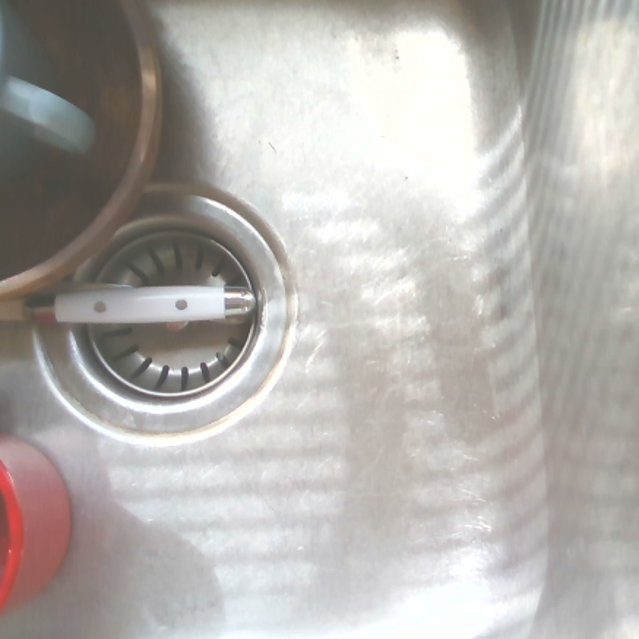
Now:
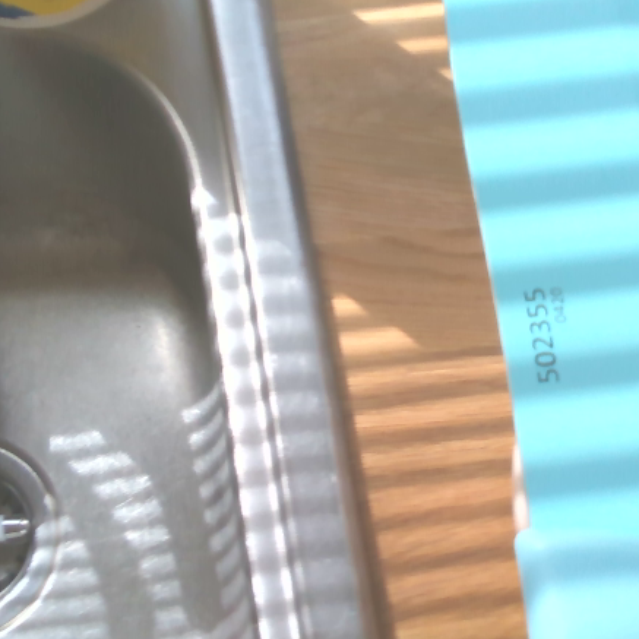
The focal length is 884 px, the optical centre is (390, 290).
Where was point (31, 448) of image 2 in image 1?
[258, 204]
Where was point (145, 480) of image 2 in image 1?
[399, 255]
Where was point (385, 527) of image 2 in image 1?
out of view
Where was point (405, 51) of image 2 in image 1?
out of view
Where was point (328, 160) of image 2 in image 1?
out of view
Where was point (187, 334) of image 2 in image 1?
[460, 73]
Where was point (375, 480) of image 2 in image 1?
out of view
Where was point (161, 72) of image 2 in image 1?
out of view
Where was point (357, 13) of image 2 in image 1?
out of view
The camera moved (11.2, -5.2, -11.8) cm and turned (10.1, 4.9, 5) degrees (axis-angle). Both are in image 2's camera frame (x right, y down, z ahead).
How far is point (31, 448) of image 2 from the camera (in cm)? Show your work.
In image 1: (258, 204)
Lens distortion: small
With the camera's turn undone = (258, 204) rotated by (-10.1, -4.9, -5) degrees = (179, 375)
Disparity in x = 179 - 31 = 148 px
Pixels from centre = 179 - 390 = -211 px
Depth = (focal length · move right - pixels from centre · move ahead) / disparity = (884 · 11.2 - (-211) · (-11.8)) / 148 = (9900.8 - 2489.8) / 148 = 7411 / 148 = 50.1 cm
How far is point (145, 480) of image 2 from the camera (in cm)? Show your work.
In image 1: (399, 255)
Lens distortion: small
With the camera's turn undone = (399, 255) rotated by (-10.1, -4.9, -5) degrees = (327, 414)
Disparity in x = 327 - 145 = 182 px
Pixels from centre = 327 - 390 = -63 px
Depth = (focal length · move right - pixels from centre · move ahead) / disparity = (884 · 11.2 - (-63) · (-11.8)) / 182 = (9900.8 - 743.4) / 182 = 9157.4 / 182 = 50.3 cm
